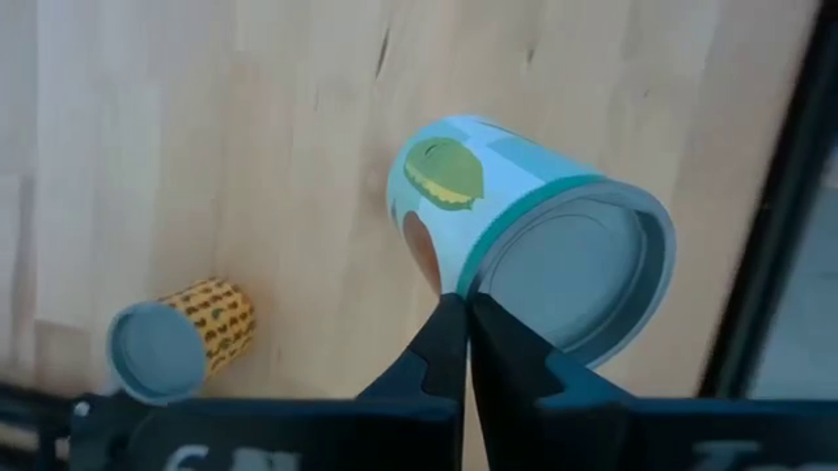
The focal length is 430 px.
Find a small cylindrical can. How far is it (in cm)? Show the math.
Location: (178, 335)
Edges: (166, 295), (199, 388)
Span in pixels = √((199 - 166)² + (388 - 295)²) = 99 px
Actual span ≈ 5.8 cm
Distance from the camera = focal length · actual span / span in pixels = 430 · 5.8 / 99 = 25.2 cm
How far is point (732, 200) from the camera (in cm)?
24.5
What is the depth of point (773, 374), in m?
0.255
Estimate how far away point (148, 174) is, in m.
0.291
